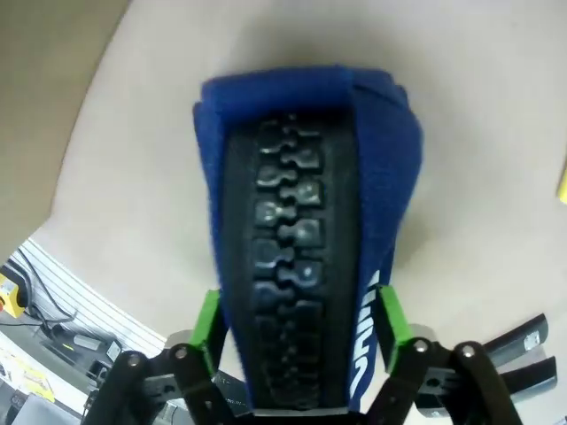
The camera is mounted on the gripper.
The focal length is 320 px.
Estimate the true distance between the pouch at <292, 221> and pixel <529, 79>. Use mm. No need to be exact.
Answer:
125 mm
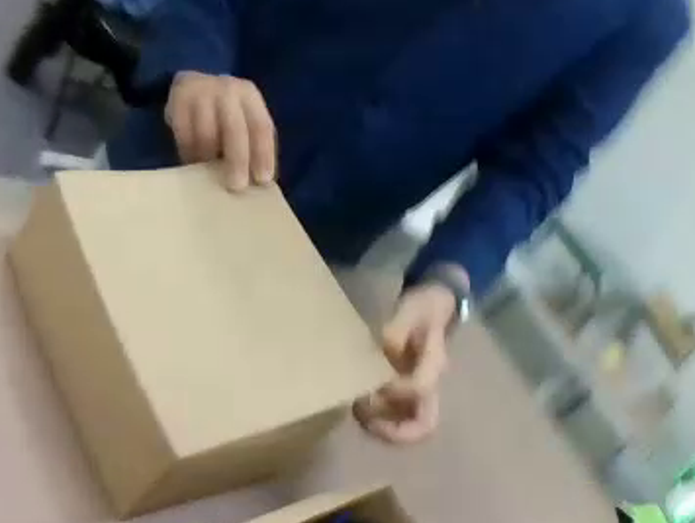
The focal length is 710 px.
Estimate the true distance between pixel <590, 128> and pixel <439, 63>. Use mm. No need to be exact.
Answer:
197 mm
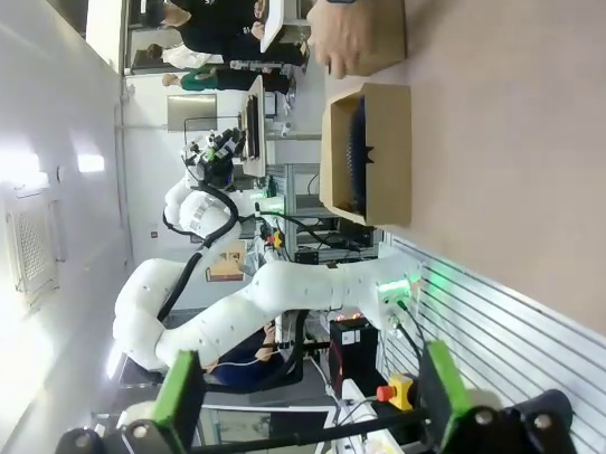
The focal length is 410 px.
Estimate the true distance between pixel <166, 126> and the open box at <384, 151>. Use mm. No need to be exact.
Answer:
5528 mm
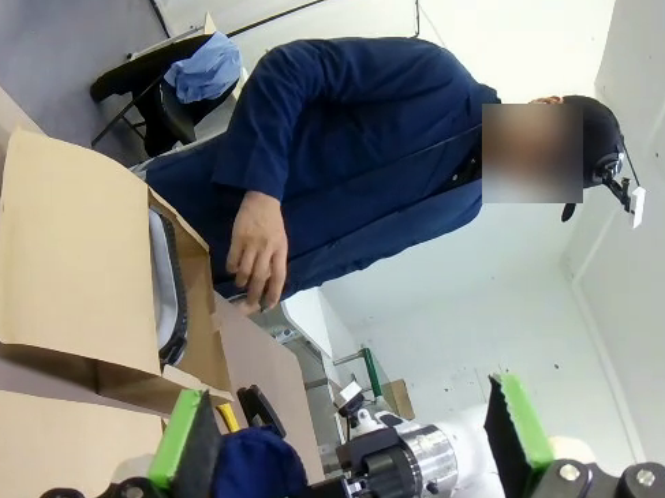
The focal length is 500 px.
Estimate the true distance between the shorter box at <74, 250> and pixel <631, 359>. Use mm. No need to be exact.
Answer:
3436 mm
